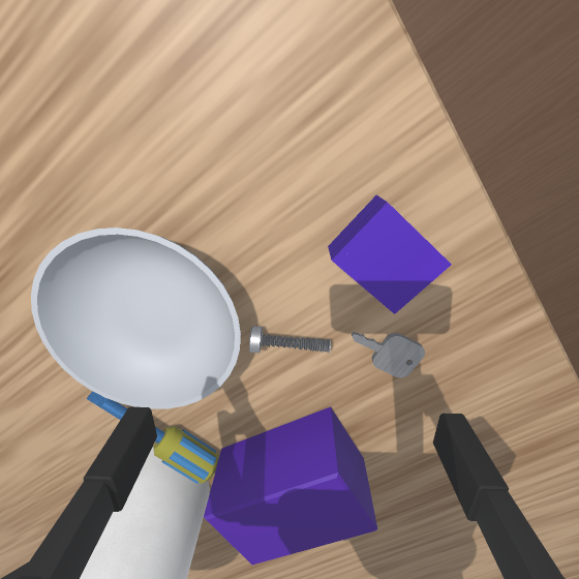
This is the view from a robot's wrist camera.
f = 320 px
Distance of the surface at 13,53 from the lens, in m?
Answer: 0.140 m
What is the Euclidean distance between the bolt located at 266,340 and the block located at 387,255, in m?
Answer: 0.082 m
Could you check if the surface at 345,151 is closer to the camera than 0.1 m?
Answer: No
